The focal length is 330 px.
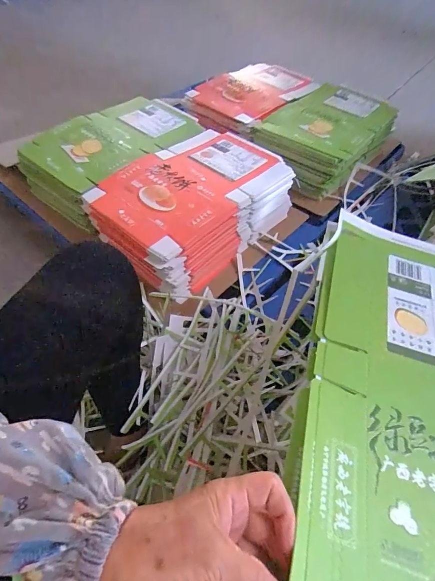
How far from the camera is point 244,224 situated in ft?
2.681

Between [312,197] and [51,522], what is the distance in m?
0.982

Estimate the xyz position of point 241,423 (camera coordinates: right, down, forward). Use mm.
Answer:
(41, 224, 554)

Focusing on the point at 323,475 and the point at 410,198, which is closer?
the point at 323,475

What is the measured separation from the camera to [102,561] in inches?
7.75

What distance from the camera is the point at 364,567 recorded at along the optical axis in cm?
23.2

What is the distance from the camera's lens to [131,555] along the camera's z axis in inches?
7.85

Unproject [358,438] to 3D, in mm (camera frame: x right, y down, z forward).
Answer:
(124, 130, 289)

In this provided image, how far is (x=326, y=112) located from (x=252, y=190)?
1.727ft

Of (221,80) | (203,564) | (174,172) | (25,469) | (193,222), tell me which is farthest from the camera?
(221,80)

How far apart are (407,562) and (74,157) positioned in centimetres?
102.4

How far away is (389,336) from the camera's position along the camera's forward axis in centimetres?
36.0

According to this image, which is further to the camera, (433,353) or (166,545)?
(433,353)

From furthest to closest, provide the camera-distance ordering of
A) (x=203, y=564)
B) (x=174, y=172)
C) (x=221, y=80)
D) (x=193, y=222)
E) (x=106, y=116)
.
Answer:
(x=221, y=80), (x=106, y=116), (x=174, y=172), (x=193, y=222), (x=203, y=564)

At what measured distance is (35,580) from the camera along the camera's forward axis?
0.206m

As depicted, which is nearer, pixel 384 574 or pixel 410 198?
pixel 384 574

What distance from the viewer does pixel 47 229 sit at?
126.5cm

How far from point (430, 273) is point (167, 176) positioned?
591mm

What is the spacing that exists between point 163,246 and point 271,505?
512 millimetres

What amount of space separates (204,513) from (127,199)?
65.8cm

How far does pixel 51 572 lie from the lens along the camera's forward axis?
205 millimetres

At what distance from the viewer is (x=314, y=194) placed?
3.285ft

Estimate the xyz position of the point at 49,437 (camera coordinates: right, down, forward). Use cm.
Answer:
(-13.3, 11.6, 26.0)
